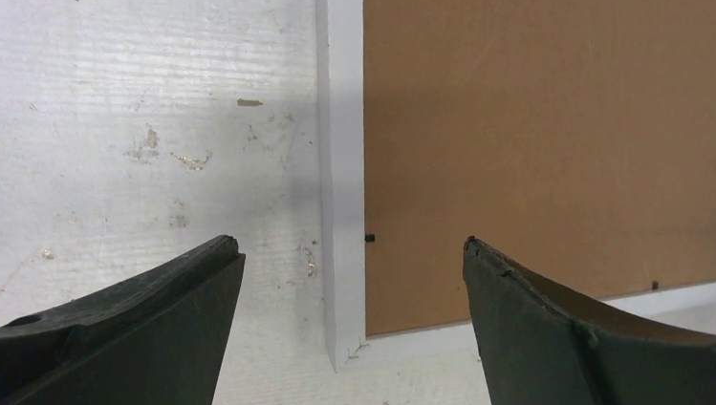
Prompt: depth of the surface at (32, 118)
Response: about 0.190 m

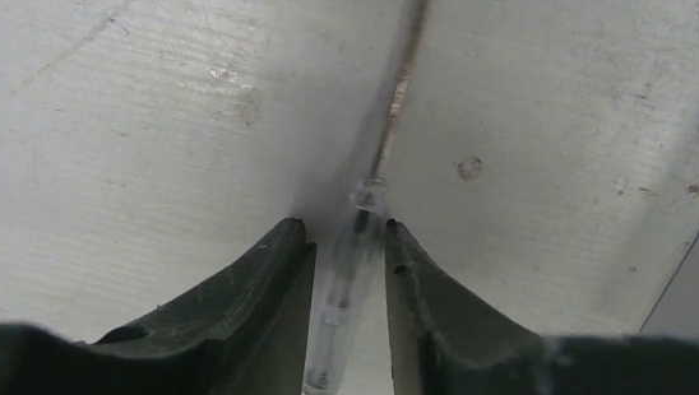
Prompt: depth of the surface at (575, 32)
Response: about 0.122 m

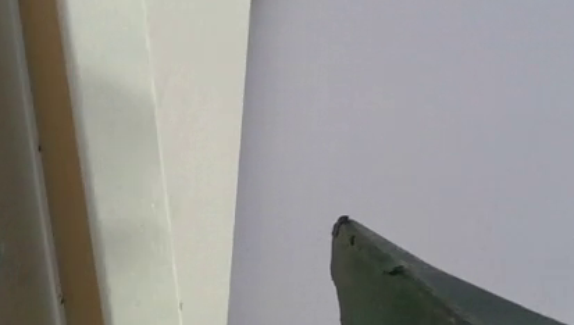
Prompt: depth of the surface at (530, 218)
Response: about 0.825 m

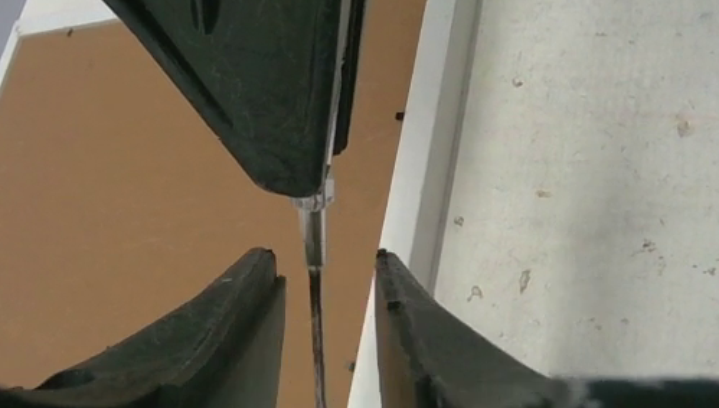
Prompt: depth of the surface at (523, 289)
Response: about 0.287 m

